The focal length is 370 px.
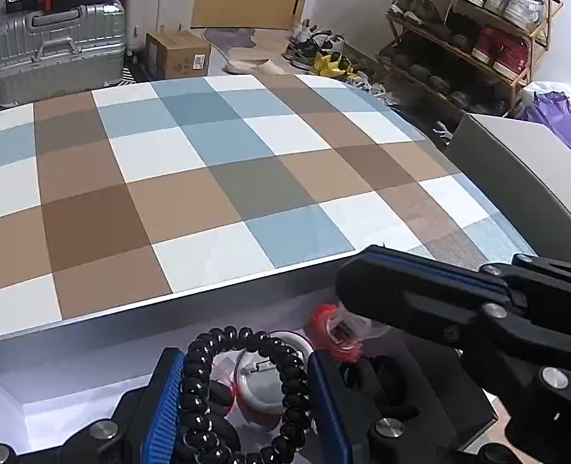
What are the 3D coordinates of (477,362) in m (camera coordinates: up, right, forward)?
(-0.031, 0.050, 0.081)

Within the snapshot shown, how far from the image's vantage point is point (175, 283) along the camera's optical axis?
0.654 ft

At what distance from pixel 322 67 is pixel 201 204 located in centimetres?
143.7

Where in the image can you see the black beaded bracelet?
(246, 402)

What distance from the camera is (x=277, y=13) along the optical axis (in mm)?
2040

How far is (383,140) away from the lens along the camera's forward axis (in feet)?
1.270

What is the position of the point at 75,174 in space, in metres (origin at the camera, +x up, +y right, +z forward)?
(0.045, -0.152, 0.240)

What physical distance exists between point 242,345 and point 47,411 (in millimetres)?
100

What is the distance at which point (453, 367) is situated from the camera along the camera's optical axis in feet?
0.451

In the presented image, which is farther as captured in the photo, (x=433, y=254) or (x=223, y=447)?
(x=433, y=254)

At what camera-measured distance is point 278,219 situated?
257 mm

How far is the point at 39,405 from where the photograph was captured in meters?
0.127

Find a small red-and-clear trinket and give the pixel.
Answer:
[337,330]

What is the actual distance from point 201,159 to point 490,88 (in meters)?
1.445

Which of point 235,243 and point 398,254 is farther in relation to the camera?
point 235,243

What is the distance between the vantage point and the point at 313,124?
368 millimetres

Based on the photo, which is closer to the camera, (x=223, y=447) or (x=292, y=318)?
(x=223, y=447)

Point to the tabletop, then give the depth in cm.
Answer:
(102,217), 21.9 cm

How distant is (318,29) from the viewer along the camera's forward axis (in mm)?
2037

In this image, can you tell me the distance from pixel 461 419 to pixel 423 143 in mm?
349
